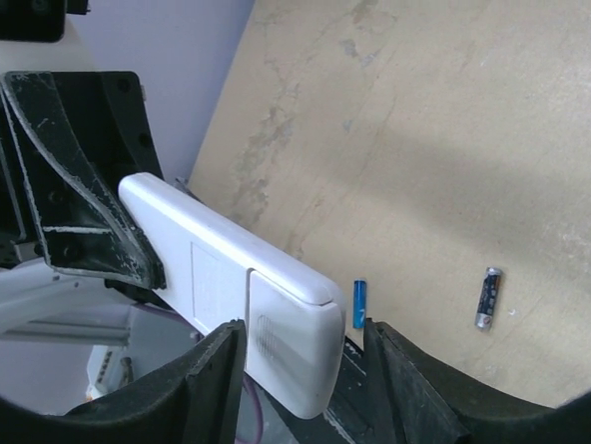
The dark battery near (491, 282) sits 196 mm from the gripper's fingertips.
To line the gripper up with the blue battery near (359, 292), it needs to move 46 mm right.
